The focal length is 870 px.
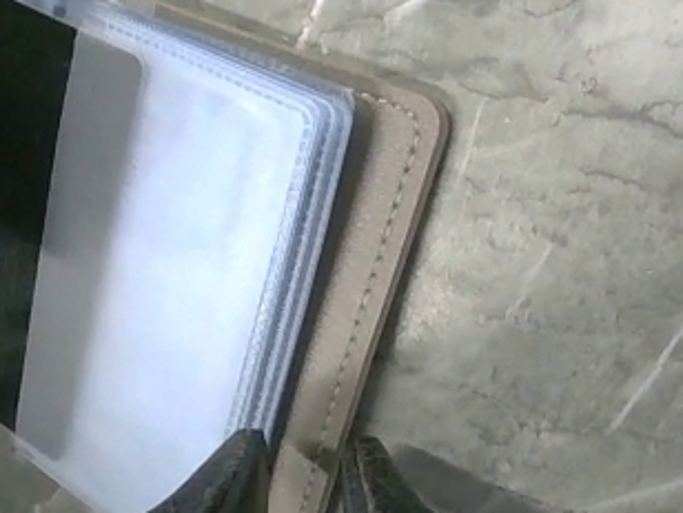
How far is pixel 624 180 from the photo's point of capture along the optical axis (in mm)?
124

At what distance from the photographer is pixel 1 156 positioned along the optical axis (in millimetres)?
171

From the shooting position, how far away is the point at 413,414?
0.148m

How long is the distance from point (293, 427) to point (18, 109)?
0.078m

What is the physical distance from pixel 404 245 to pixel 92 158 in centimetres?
5.9

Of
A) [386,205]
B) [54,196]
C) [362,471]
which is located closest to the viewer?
[362,471]

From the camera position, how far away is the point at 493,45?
0.131 m

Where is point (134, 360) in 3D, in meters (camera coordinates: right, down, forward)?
(-0.039, 0.020, 0.163)

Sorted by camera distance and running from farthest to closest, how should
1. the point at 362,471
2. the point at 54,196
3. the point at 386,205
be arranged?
the point at 54,196, the point at 386,205, the point at 362,471

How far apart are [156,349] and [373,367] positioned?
4.1cm

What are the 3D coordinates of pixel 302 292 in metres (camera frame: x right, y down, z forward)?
(-0.006, 0.006, 0.144)

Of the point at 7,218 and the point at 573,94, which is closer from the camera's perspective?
the point at 573,94

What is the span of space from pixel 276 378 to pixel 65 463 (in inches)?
2.39

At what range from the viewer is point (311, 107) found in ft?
0.436

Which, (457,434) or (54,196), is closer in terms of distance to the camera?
(457,434)

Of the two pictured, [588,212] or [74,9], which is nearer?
[588,212]

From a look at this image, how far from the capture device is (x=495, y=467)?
14.2 centimetres

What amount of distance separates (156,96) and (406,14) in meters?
0.043

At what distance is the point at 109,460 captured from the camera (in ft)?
0.568

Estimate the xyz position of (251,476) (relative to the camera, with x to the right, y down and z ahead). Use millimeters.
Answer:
(-13, 32, 126)

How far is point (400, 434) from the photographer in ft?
0.492

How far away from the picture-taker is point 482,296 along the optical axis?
13.8 cm

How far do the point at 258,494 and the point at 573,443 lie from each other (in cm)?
5.0
